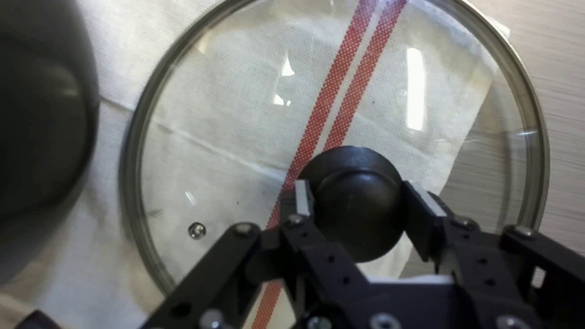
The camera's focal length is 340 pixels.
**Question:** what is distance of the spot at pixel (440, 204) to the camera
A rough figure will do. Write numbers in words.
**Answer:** one hundred forty-one millimetres

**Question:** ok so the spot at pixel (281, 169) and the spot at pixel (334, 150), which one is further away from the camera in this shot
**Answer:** the spot at pixel (281, 169)

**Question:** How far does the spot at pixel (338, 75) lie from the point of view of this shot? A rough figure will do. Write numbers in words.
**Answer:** one hundred ninety-five millimetres

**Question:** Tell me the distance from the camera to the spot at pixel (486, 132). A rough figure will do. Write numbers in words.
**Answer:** two hundred seven millimetres

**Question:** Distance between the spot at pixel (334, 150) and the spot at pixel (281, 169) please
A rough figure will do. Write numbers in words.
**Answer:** forty-two millimetres

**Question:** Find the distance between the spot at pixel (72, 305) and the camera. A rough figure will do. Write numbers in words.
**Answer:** two hundred thirteen millimetres

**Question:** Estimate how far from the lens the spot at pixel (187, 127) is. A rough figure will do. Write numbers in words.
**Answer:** one hundred ninety-six millimetres

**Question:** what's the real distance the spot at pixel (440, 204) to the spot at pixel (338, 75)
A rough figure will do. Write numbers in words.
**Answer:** ninety-four millimetres

